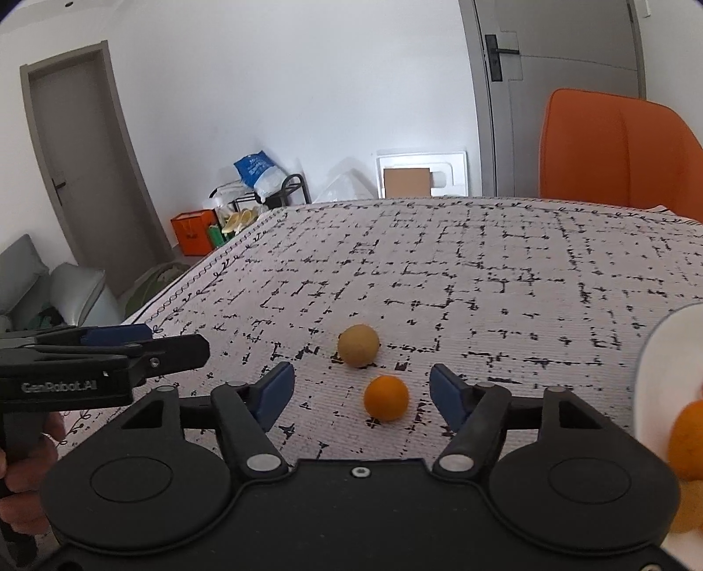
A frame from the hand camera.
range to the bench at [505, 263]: 27.0 cm
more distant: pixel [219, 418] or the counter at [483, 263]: the counter at [483, 263]
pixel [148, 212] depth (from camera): 222.0 cm
